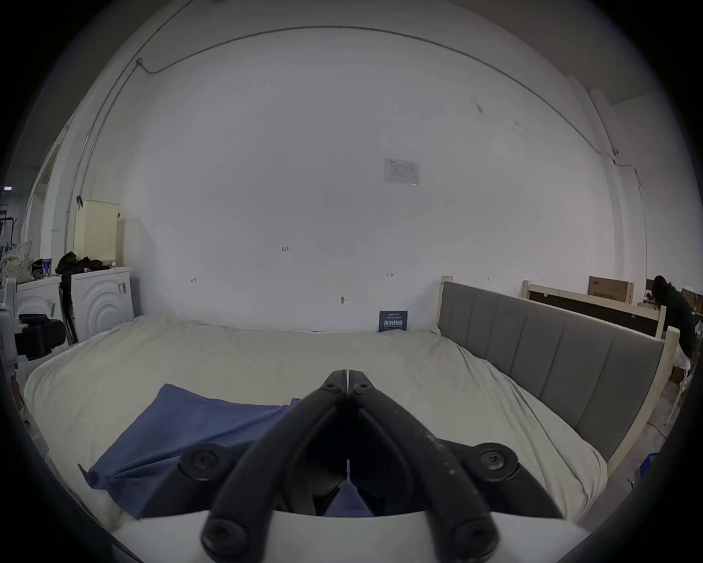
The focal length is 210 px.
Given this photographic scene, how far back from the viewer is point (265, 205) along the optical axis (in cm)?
109.4

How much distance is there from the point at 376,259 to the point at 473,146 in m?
1.159

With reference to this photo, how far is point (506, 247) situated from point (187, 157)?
7.883 feet

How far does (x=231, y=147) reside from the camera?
1021 millimetres

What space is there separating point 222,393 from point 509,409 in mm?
836

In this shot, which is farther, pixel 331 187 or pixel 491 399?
pixel 331 187

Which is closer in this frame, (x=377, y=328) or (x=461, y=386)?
(x=461, y=386)

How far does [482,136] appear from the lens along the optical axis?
44.98 inches

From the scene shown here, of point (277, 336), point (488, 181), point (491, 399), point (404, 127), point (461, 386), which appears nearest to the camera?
point (491, 399)

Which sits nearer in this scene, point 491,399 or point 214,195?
point 491,399

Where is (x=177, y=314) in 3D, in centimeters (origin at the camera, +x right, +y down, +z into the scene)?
(-121.6, 22.6, 110.4)

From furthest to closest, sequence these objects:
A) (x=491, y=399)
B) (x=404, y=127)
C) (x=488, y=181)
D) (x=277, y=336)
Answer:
(x=488, y=181) > (x=404, y=127) > (x=277, y=336) > (x=491, y=399)

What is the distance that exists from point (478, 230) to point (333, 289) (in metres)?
1.040

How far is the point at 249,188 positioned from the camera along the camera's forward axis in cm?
107.2

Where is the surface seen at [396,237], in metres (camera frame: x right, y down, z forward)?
(0.263, -0.259, 1.179)

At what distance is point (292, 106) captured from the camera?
3.345 feet

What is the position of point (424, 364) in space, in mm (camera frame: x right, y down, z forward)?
(286, 323, 740)

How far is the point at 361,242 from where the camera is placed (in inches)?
45.89

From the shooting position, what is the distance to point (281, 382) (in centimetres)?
60.7

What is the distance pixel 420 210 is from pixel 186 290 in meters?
1.586

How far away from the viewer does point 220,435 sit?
0.332 meters

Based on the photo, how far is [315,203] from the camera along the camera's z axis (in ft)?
3.672

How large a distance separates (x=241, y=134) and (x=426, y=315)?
169.3 centimetres
